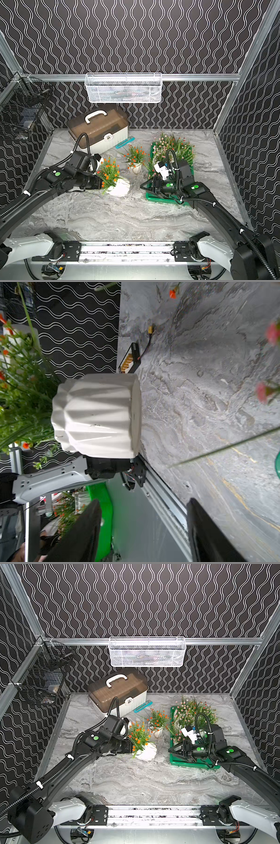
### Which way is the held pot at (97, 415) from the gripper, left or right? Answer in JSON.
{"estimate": "left"}

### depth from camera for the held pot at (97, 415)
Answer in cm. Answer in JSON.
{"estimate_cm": 14.0}

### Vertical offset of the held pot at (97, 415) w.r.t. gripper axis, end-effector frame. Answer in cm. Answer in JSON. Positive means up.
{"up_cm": 2.9}

